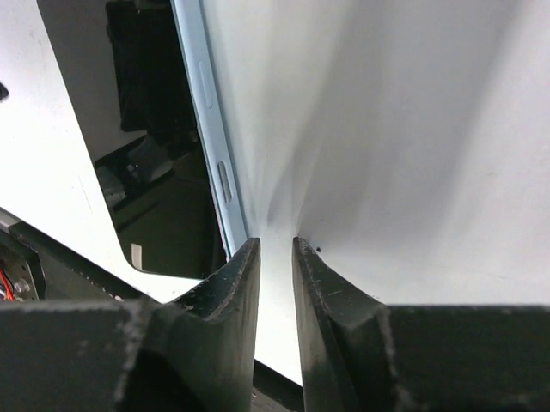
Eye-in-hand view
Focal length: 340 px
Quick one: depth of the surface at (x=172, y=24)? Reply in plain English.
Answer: Close to 0.138 meters.
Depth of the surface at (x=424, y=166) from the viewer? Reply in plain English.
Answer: Somewhere near 0.114 meters.
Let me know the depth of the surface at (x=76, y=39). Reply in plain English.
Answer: 0.173 meters.
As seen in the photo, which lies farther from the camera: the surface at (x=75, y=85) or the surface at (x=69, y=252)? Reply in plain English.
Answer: the surface at (x=69, y=252)
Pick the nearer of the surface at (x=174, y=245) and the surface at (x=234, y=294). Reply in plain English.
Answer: Closer: the surface at (x=234, y=294)
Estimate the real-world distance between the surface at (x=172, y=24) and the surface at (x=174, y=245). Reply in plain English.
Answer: I'd say 0.117 meters.
